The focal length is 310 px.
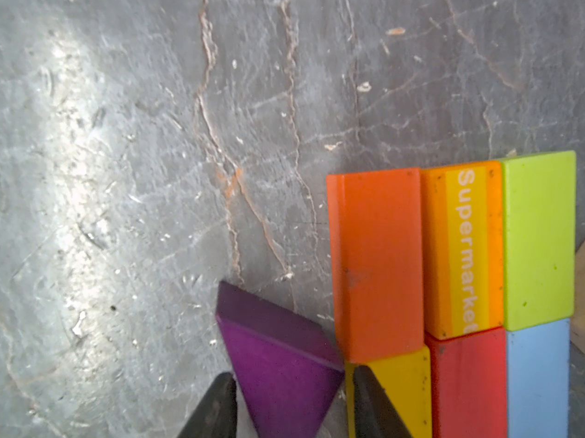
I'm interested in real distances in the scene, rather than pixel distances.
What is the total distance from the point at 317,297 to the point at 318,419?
0.04 m

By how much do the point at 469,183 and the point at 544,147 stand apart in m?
0.05

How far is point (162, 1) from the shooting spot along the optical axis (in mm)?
95

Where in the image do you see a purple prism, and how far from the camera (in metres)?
(277, 386), 0.085 metres

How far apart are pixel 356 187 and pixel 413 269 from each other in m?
0.03

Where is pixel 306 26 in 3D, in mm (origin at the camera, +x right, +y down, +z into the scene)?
(5, -59, 103)

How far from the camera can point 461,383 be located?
115 mm

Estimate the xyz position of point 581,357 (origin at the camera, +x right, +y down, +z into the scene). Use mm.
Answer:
(134, 60, 144)

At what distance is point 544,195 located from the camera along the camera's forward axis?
0.11 m

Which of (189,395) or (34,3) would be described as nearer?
(34,3)

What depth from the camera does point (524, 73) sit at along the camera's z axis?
0.12 m

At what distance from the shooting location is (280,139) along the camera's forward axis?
0.11 metres

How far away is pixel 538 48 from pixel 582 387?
0.14 metres

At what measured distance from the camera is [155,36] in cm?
9.5

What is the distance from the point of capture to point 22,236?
0.310ft

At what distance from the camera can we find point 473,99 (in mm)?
118
